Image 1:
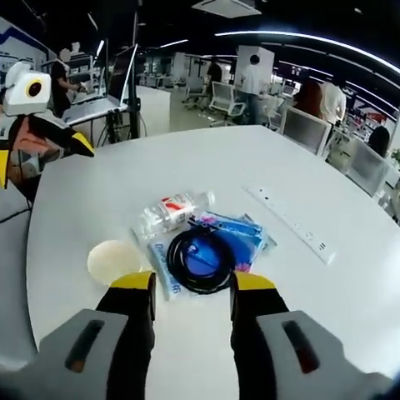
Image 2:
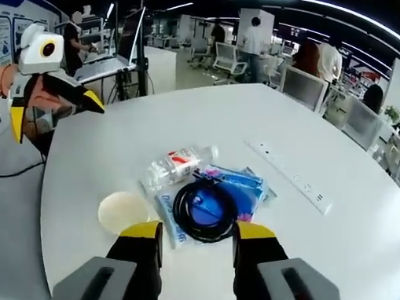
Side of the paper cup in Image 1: left.
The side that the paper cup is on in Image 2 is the left.
